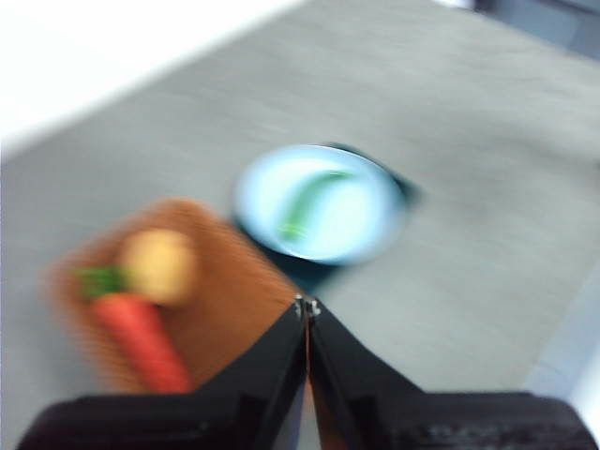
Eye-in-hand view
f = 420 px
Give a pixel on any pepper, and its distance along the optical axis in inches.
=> (299,203), 24.1 inches
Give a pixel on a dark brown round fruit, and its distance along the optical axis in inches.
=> I don't see the dark brown round fruit anywhere in the frame.
